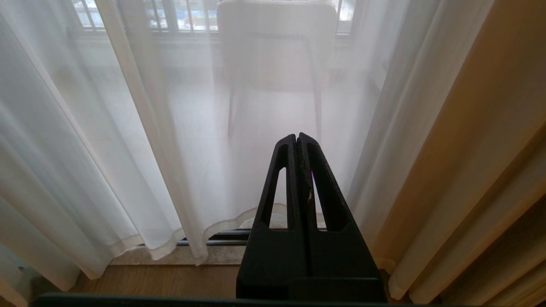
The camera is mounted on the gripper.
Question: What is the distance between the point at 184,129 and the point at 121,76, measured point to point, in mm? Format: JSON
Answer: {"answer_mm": 185}

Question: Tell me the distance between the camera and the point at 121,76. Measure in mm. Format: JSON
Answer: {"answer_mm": 608}

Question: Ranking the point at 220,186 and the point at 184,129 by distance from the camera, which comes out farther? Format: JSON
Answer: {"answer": "point at 220,186"}

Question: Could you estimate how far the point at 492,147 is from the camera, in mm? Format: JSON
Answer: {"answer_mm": 608}

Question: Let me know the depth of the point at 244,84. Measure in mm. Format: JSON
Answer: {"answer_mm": 657}

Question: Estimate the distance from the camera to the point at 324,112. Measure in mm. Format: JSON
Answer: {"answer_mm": 755}

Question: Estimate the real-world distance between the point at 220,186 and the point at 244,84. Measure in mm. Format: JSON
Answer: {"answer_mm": 402}

